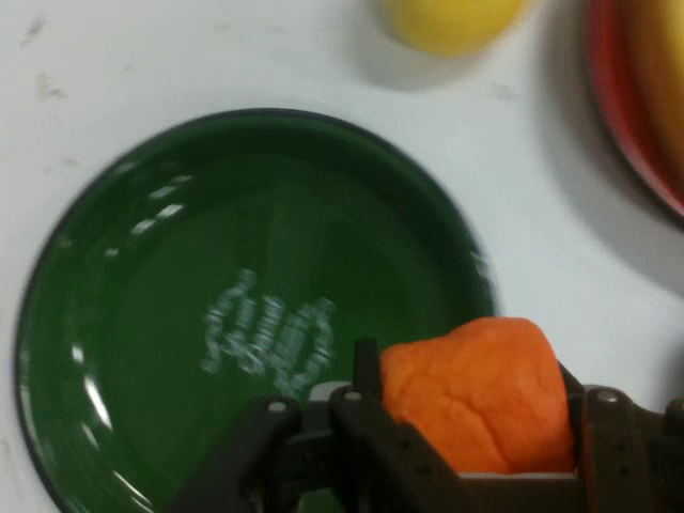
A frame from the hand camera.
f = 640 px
Question: how far between point (414,70) and point (72,462)
Use centimetres.
Answer: 25.6 cm.

Question: Point (91,63) — depth (centimetres)?
Answer: 35.2 cm.

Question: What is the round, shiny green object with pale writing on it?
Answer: It is a green plate or shallow bowl.

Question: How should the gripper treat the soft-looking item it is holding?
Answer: Hold it gently, without squeezing hard.

Question: what is distance of the green plate located at (129,354) to the camera
Use centimetres.
Answer: 32.4 cm.

Question: Measure the straight-line distance from point (624,169) to the green plate located at (129,354). Use centimetres.
Answer: 26.2 cm.

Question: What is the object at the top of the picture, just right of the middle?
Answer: It is a rounded yellow object that is only partly in view.

